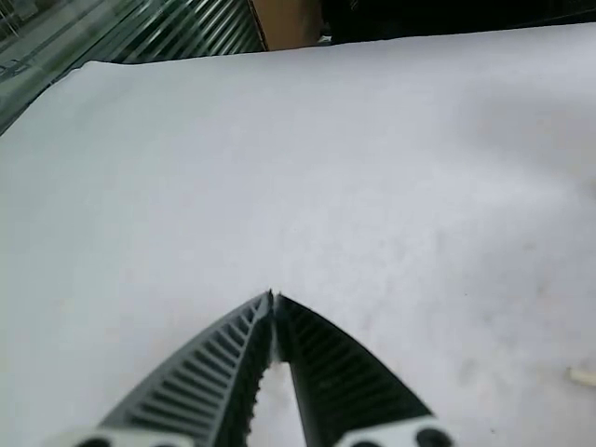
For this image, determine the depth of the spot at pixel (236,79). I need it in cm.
about 43.3 cm
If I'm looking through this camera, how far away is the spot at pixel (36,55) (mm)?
about 576 mm
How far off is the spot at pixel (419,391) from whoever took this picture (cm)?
about 19.2 cm
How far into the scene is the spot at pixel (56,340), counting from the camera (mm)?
about 257 mm
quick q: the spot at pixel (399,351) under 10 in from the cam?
yes
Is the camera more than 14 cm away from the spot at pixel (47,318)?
yes
